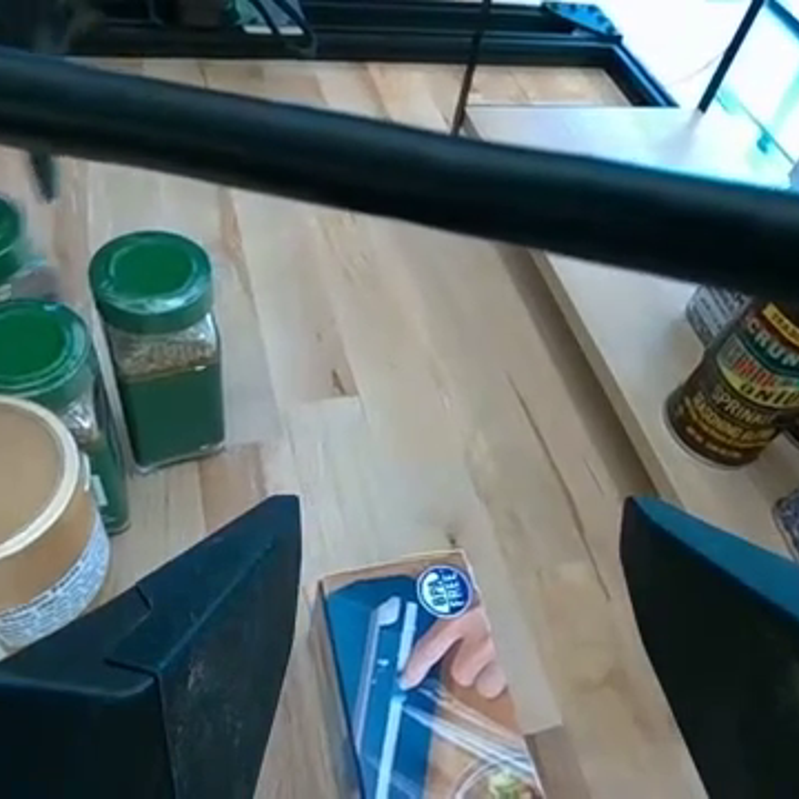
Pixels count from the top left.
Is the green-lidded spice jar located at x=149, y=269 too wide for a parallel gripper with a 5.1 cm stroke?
no
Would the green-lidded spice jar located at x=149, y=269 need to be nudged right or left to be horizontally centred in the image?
right
